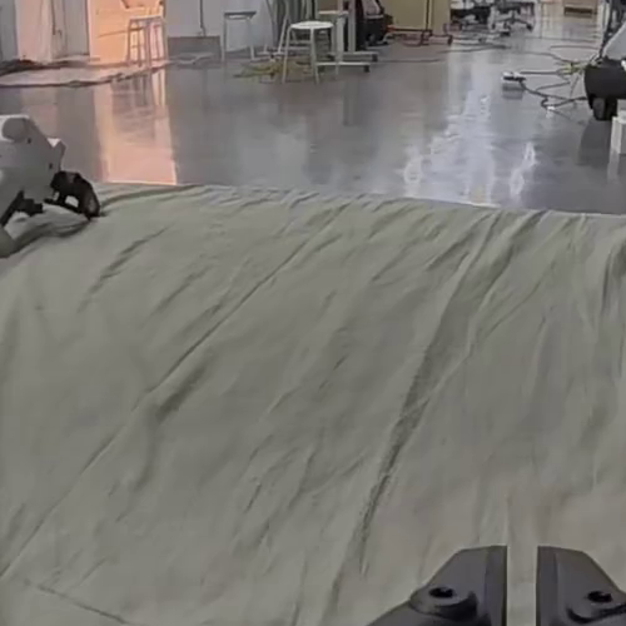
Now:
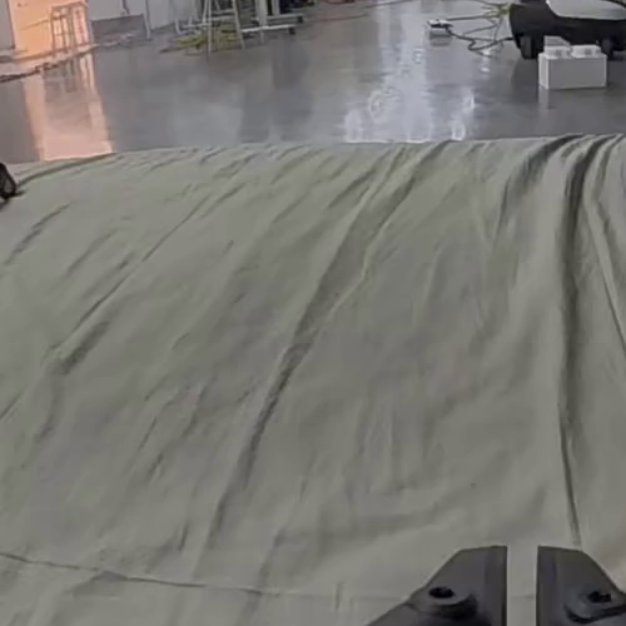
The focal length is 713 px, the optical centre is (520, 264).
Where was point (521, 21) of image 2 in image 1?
[596, 83]
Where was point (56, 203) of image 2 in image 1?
[144, 230]
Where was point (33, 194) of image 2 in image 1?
[118, 217]
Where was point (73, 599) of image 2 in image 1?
out of view
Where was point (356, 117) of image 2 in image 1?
[418, 162]
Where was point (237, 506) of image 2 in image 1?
[352, 586]
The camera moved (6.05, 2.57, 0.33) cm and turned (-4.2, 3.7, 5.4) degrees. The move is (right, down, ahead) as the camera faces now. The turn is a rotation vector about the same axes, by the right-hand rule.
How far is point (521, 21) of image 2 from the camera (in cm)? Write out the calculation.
Same point in image 1: (596, 83)
Lens distortion: too large to triangulate
Depth ≈ 409.0 cm
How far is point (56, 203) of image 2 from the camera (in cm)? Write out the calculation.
Same point in image 1: (144, 230)
Lens distortion: too large to triangulate
Depth ≈ 83.5 cm
